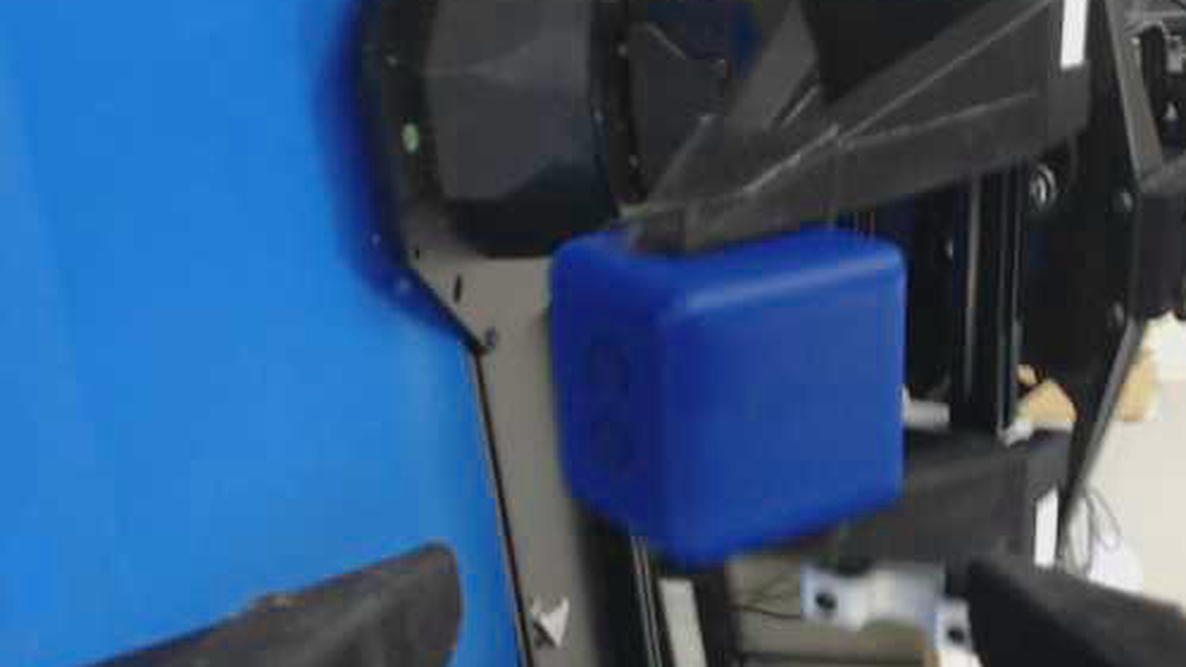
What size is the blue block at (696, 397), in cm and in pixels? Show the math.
True size ≈ 5.1 cm
Edge pixels: (559, 401), (899, 393)
Size in pixels = √((899 - 559)² + (401 - 393)²) = 340 px
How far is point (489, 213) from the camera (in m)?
0.65
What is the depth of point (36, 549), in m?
0.45
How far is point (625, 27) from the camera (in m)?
0.64
